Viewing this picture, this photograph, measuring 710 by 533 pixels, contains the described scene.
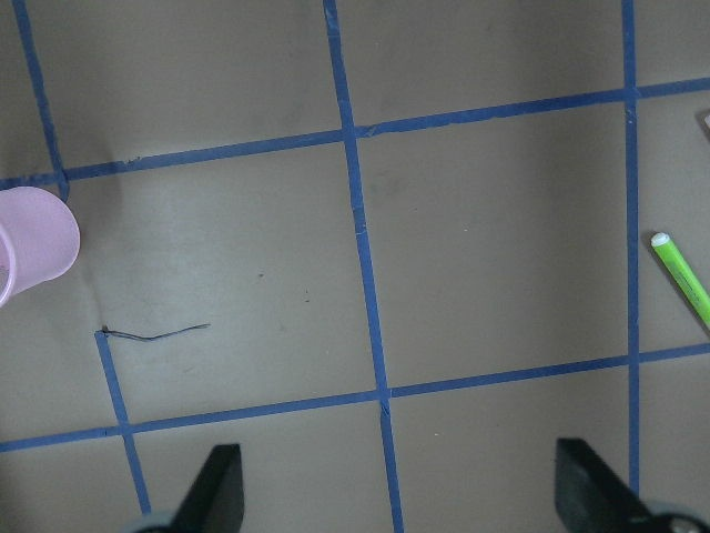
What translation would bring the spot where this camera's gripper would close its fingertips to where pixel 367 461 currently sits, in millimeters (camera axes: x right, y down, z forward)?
(-2, 131, 341)

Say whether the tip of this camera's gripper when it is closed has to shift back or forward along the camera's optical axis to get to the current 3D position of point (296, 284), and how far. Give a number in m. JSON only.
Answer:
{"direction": "forward", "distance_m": 0.300}

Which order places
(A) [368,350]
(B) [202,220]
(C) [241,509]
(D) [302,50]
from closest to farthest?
1. (C) [241,509]
2. (D) [302,50]
3. (B) [202,220]
4. (A) [368,350]

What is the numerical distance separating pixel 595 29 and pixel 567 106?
63 millimetres

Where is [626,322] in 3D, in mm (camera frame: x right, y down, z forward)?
(248, 52, 475)

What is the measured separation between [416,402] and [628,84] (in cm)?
33.2

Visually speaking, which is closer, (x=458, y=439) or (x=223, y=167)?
(x=223, y=167)

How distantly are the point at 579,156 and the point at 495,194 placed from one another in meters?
0.078

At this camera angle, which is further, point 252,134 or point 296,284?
point 296,284

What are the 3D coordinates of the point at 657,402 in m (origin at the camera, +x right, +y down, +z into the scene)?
(0.288, 0.131, 0.494)

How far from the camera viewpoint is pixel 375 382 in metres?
0.483

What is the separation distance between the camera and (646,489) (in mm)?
516

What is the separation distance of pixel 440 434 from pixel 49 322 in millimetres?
375

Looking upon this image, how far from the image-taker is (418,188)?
17.43 inches

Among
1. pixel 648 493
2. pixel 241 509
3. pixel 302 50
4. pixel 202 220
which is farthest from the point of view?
pixel 648 493

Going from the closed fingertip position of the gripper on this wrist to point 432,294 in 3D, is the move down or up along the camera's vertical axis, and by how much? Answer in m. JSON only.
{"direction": "up", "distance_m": 0.032}

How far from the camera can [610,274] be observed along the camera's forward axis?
46.4 cm

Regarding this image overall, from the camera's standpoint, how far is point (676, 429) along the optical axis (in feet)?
1.646

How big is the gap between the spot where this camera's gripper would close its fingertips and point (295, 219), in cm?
31.0

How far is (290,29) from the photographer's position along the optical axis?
0.412 metres

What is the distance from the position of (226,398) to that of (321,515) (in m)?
0.155

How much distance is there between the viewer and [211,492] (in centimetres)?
11.8

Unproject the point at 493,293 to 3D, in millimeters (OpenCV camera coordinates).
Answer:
(123, 24, 466)

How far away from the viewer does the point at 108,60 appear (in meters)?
0.414

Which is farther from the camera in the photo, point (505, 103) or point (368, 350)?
point (368, 350)

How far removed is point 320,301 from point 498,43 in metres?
0.262

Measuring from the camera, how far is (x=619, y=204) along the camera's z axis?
0.450m
